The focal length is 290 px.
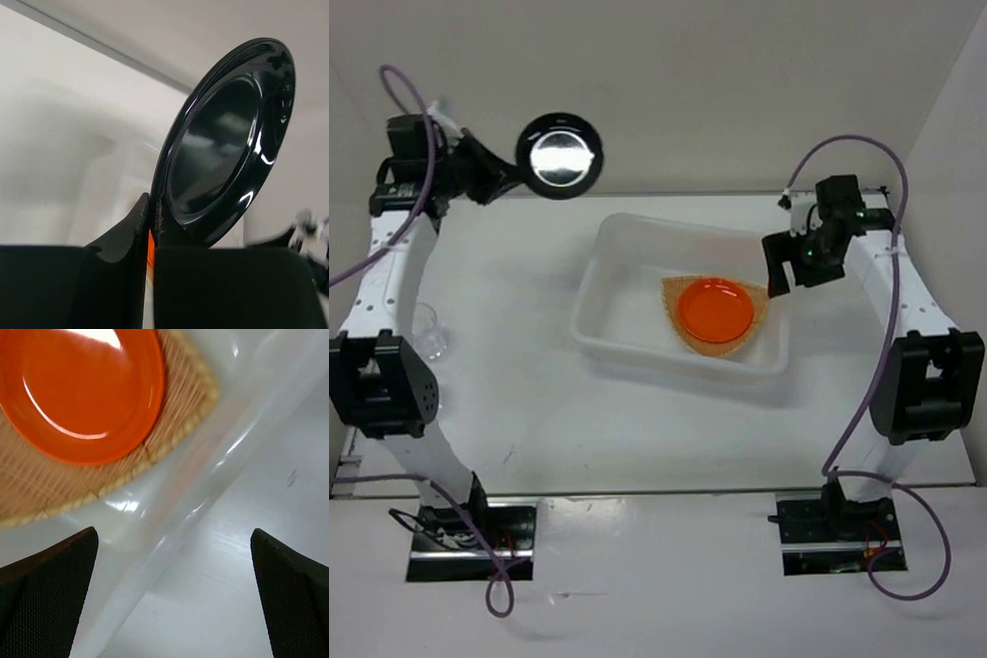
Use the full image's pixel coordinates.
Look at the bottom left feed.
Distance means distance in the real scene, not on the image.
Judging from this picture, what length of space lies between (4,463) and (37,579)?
210 mm

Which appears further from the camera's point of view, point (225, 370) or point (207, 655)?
point (207, 655)

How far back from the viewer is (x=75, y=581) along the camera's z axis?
0.401 feet

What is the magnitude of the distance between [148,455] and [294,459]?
0.442 feet

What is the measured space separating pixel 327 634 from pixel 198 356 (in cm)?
20.0

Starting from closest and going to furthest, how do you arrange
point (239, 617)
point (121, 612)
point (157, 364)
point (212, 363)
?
1. point (121, 612)
2. point (157, 364)
3. point (212, 363)
4. point (239, 617)

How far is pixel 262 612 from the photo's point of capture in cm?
33.0

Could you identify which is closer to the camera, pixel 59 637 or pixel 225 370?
pixel 59 637

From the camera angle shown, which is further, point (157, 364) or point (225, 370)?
point (225, 370)

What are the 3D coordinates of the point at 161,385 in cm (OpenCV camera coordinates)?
(-0.2, -8.5, 23.2)

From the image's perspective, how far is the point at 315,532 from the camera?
0.284 m

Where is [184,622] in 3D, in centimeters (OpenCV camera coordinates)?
(2.5, 15.9, 35.6)

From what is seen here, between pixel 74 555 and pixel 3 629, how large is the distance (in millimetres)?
47

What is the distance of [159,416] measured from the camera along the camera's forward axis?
24.6 cm

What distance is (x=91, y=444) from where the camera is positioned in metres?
0.265

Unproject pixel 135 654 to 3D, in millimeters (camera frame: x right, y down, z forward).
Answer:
(-39, 216, 391)

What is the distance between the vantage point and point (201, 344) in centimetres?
24.6

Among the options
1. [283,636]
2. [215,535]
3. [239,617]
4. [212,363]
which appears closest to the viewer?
[283,636]

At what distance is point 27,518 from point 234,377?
0.220 metres

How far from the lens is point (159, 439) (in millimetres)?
248

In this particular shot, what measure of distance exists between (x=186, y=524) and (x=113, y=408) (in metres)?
0.134

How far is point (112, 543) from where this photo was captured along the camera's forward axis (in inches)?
13.14

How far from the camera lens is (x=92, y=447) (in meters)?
0.266
